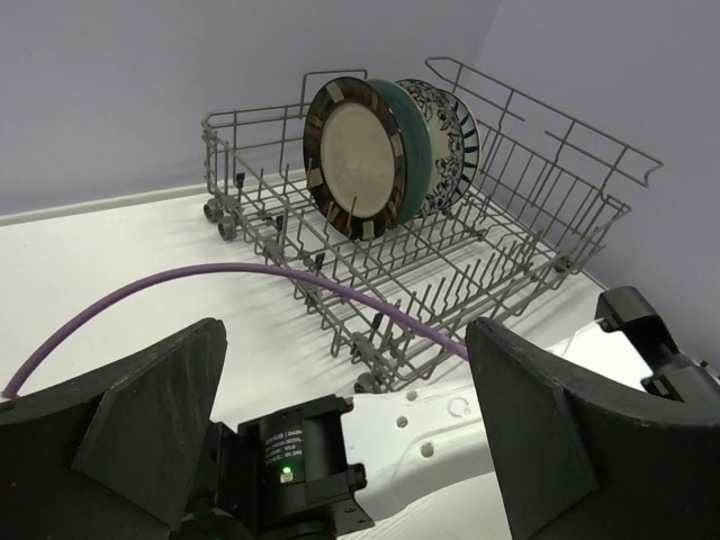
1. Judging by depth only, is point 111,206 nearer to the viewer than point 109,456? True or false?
False
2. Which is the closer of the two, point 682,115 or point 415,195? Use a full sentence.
Weighing point 682,115 against point 415,195 for camera distance, the nearer is point 415,195.
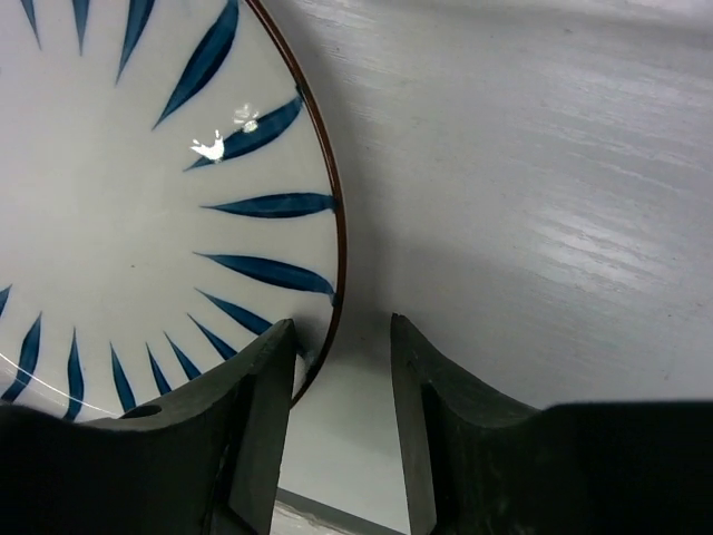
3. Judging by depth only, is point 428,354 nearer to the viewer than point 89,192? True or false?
True
